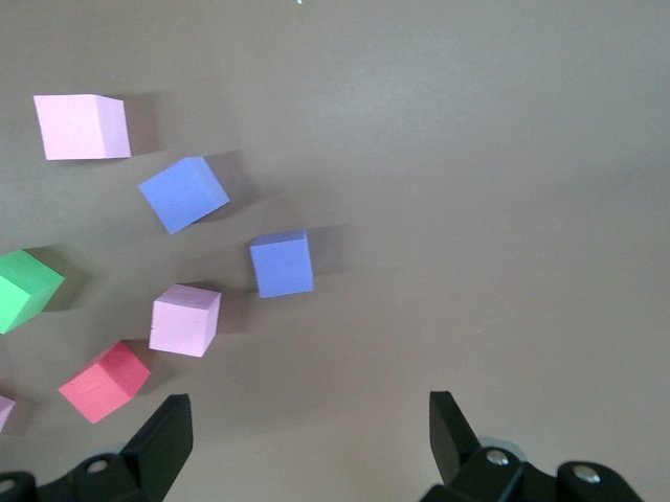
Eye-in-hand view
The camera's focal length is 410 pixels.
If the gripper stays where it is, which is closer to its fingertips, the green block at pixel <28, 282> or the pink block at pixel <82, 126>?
the pink block

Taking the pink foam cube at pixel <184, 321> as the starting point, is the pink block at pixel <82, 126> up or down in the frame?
up

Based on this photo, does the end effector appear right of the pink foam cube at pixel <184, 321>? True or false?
true

